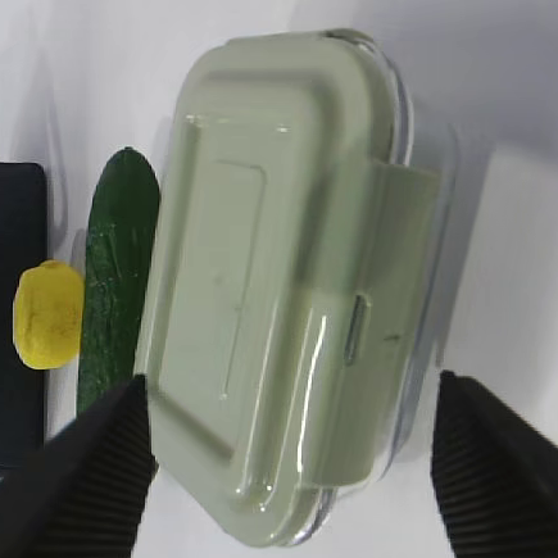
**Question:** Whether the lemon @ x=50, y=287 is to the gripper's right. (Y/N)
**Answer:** N

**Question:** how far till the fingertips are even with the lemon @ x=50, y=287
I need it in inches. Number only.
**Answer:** 10.1

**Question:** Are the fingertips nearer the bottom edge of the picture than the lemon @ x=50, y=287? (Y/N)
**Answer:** Y

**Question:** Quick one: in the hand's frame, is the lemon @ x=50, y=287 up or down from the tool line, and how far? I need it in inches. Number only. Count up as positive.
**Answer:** -3.5

